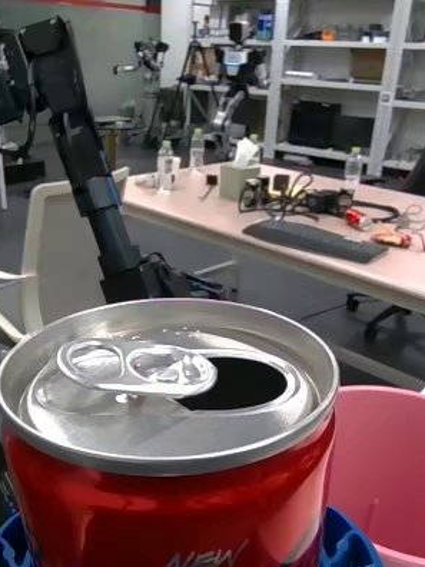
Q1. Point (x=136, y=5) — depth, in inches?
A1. 300.2 inches.

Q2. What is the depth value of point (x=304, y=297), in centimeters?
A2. 337.6 centimeters.

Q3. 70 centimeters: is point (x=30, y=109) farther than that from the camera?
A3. No.

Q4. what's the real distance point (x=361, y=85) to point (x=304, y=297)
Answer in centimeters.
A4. 432.4 centimeters.

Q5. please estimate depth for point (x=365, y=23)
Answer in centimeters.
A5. 679.5 centimeters.

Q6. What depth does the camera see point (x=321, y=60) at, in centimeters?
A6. 716.7 centimeters.

